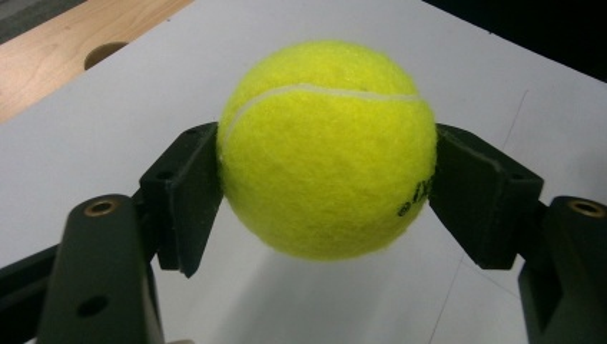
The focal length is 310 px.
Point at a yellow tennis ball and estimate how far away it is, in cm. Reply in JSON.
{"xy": [325, 146], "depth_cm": 8.1}
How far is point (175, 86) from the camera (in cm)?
24.0
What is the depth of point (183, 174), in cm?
7.8
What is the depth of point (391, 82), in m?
0.087
